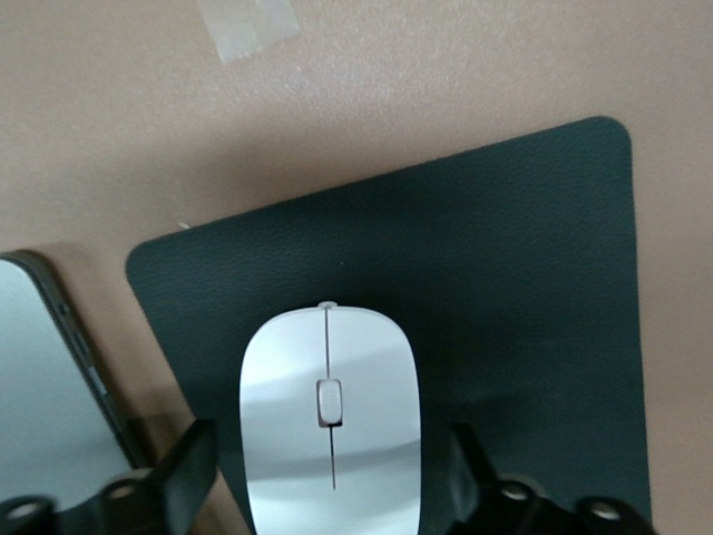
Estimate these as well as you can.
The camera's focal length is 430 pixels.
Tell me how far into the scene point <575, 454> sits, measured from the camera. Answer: About 168 mm.
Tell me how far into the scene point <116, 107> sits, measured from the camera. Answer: About 123 mm.
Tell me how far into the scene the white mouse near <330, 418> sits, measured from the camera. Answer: About 138 mm.
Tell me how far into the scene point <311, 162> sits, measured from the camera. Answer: About 130 mm.
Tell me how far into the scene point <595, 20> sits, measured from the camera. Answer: About 121 mm.
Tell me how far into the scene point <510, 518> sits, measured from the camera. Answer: About 97 mm.
